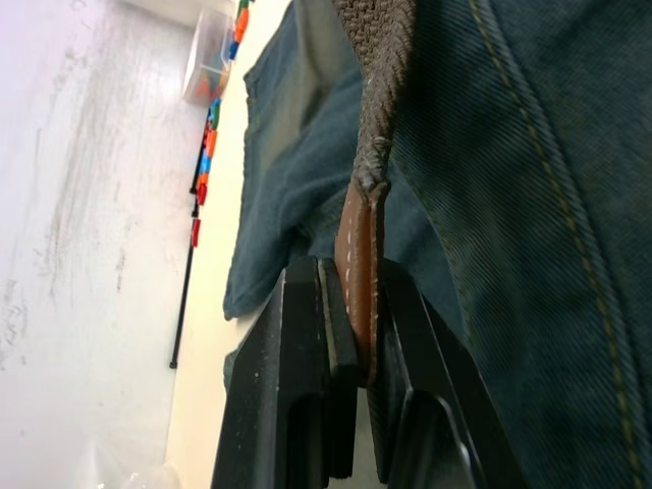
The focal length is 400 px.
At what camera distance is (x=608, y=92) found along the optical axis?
0.265 feet

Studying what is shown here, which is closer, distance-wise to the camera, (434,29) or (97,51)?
(434,29)

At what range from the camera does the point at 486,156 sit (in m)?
0.095

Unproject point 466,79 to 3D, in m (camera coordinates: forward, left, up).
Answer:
(0.092, -0.033, 0.038)

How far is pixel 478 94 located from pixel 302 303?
0.209 feet

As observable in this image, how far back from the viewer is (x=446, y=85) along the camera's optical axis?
0.310 feet

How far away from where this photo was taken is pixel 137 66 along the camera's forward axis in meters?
0.729

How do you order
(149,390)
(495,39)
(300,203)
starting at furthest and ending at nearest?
(149,390), (300,203), (495,39)

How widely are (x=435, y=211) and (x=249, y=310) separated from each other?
231mm

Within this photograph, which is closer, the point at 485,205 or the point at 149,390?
the point at 485,205

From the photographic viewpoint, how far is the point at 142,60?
738 millimetres

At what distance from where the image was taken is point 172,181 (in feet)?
2.314

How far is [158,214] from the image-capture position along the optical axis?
0.679 meters

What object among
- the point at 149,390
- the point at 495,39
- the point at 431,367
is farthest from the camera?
the point at 149,390

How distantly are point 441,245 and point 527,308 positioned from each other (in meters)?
0.034

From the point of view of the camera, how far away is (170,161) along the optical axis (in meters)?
0.711

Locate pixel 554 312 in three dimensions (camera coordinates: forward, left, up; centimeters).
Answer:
(8.5, -4.9, -1.5)

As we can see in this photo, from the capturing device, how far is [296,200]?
0.224m

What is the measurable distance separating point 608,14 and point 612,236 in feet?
0.151

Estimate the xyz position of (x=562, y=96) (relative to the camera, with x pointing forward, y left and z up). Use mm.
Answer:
(84, -50, 31)

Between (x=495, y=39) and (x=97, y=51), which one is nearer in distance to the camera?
(x=495, y=39)

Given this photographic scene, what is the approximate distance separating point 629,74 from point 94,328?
0.671 m
